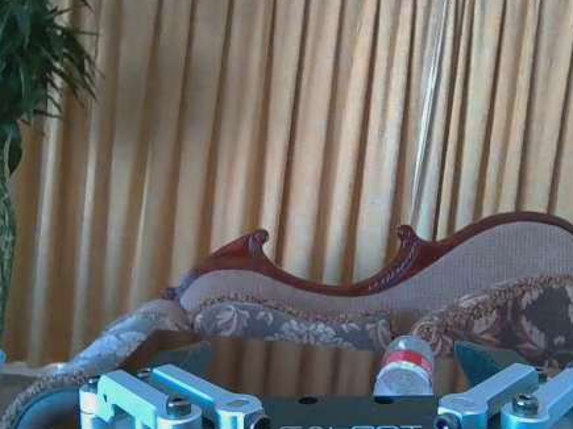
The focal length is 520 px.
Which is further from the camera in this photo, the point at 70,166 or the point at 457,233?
the point at 70,166

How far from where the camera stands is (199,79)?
249.8cm

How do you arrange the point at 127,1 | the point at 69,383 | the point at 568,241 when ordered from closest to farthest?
1. the point at 69,383
2. the point at 568,241
3. the point at 127,1

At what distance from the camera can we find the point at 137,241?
255.5 cm

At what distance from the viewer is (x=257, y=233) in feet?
6.487

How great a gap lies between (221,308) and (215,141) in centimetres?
104.2

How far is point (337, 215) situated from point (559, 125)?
1197 millimetres

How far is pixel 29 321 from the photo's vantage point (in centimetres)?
251.4

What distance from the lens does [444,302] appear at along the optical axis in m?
1.906

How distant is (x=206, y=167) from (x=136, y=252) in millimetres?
536

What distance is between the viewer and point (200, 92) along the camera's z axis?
8.206ft

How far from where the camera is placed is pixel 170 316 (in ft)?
5.745

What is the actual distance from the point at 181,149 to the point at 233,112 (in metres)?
0.307

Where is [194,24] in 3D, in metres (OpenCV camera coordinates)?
(-0.431, -0.893, 2.484)

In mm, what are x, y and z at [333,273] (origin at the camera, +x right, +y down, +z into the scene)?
(234, 289, 2545)

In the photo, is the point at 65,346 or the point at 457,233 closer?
the point at 457,233

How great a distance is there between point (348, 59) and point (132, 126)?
107.5 cm

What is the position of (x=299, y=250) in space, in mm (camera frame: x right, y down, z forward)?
(65, 176, 2513)

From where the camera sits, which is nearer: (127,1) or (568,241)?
(568,241)

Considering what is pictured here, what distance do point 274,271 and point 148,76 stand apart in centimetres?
117.1

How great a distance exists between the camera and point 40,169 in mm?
2503

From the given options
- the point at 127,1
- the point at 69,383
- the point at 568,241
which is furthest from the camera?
the point at 127,1

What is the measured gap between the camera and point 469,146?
2.542 meters
